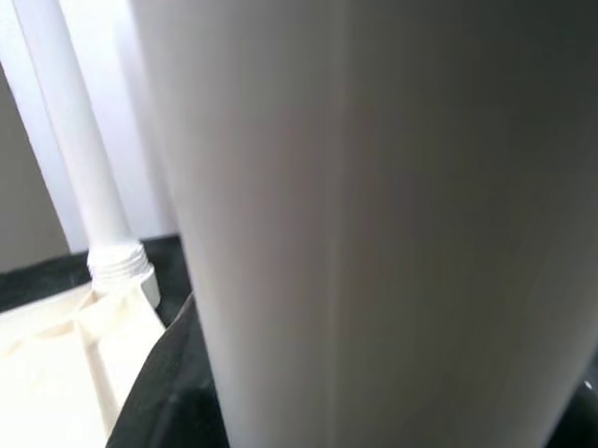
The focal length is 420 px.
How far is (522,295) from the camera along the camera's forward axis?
0.157 feet

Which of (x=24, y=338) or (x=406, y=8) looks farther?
(x=24, y=338)

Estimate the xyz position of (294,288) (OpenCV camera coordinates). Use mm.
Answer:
(-1, 7, 50)

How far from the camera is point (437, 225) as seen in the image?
43mm

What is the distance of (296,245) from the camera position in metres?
0.047

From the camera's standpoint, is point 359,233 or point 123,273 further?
point 123,273

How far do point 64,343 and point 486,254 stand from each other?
34.7cm

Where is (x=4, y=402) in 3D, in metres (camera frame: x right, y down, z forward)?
(-0.180, 0.109, 0.265)

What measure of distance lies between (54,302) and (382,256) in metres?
0.406

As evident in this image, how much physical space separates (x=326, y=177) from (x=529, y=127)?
0.064ft

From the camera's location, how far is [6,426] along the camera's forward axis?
24.3 centimetres

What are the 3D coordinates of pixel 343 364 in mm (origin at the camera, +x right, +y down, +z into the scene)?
(6, 18, 54)

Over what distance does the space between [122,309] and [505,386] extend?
35.0cm

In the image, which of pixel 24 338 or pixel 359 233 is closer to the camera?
pixel 359 233

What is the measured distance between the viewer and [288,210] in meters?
0.045

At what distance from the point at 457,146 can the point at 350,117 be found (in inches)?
0.41

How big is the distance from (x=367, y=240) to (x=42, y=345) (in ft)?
1.150

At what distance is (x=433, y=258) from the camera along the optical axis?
0.045m

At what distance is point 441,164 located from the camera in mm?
40

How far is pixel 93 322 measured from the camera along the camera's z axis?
1.122 feet

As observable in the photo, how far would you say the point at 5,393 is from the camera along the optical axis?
27.5 centimetres
